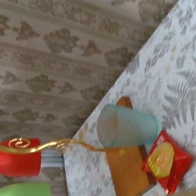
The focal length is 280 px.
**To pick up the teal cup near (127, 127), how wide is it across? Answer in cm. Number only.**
6.9

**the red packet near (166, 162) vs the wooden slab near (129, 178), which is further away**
wooden slab

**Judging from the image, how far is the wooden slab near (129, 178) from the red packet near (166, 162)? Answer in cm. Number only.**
12.7

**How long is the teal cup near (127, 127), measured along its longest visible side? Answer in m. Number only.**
0.117

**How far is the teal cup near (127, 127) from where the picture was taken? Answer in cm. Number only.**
47.0

